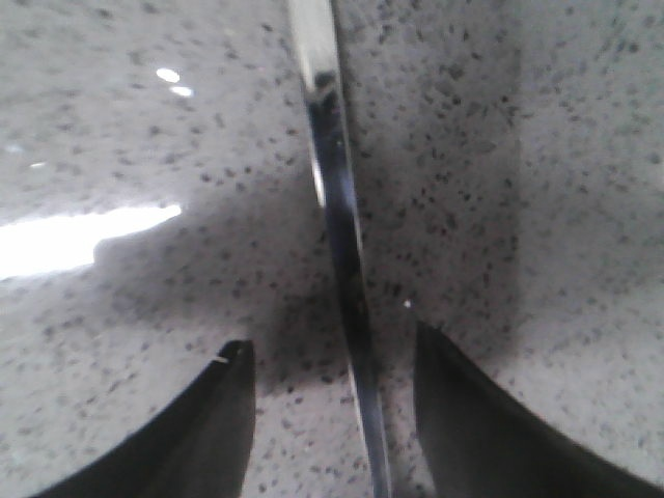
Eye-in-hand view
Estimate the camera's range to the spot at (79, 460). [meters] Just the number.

0.135

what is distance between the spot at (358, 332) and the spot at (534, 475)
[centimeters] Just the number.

7.1

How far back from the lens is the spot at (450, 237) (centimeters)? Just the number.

12.8

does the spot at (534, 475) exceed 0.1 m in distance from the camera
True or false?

False

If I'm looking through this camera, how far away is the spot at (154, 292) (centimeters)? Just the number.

12.4

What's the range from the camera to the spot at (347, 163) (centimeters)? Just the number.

11.9

